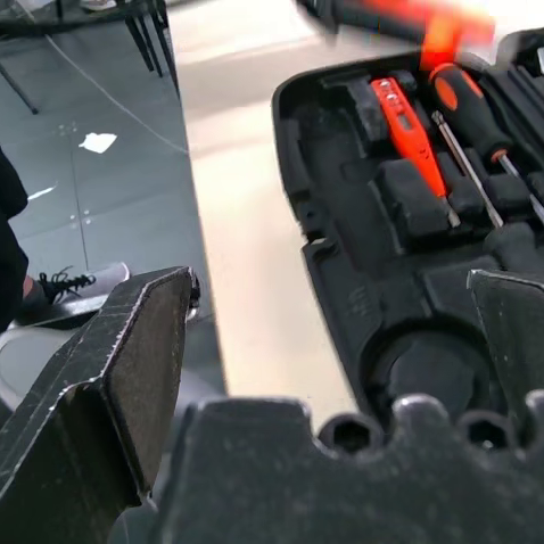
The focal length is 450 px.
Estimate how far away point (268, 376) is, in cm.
20.2
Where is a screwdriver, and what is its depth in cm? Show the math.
Location: (410, 139)
Edge pixels: (406, 158), (430, 146)
Size in the image = √((430 − 406)² + (158 − 146)²) = 27 px
Actual size ≈ 1.6 cm
Distance from the camera = focal length × actual size / size in the image = 450 × 1.6 / 27 = 26.7 cm
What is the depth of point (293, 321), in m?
0.216
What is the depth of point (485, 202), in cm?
22.9
